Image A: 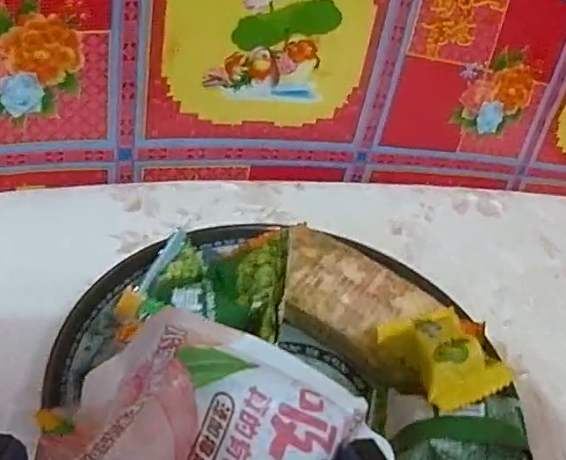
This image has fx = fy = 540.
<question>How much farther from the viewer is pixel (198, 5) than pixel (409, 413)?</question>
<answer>3.5 inches</answer>
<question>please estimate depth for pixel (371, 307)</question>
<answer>8.0 inches</answer>
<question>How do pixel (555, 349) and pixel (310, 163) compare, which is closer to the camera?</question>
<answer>pixel (555, 349)</answer>
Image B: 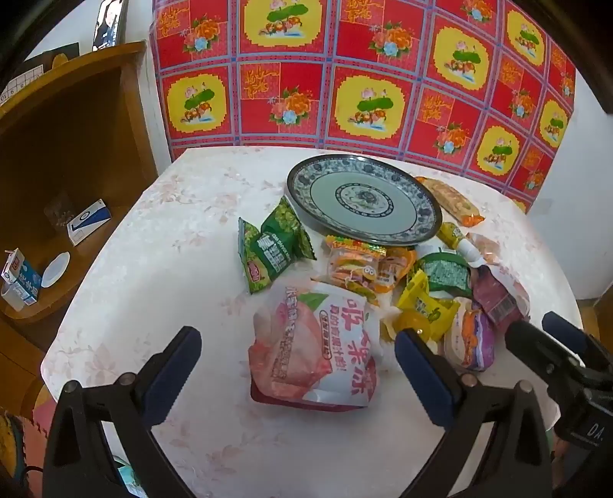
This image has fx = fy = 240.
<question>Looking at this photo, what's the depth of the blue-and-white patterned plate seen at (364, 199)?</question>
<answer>9.8 inches</answer>
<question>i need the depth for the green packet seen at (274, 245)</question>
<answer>6.3 inches</answer>
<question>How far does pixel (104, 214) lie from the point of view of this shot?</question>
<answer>15.4 inches</answer>
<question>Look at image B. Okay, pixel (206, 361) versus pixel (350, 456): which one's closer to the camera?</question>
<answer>pixel (350, 456)</answer>
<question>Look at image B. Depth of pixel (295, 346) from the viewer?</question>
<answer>4.2 inches</answer>
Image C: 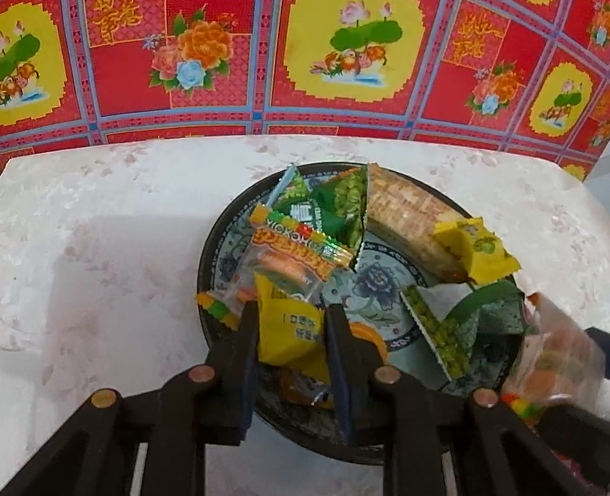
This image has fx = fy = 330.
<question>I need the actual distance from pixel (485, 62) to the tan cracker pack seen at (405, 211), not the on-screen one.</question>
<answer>8.1 inches</answer>
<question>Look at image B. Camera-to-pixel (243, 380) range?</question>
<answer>5.0 inches</answer>
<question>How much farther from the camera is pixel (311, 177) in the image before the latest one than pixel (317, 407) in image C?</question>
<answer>5.7 inches</answer>
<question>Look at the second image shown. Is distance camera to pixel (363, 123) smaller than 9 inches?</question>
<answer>no</answer>
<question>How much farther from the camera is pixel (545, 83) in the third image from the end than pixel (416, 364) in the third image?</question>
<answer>8.0 inches</answer>
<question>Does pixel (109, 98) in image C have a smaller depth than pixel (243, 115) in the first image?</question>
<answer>yes</answer>
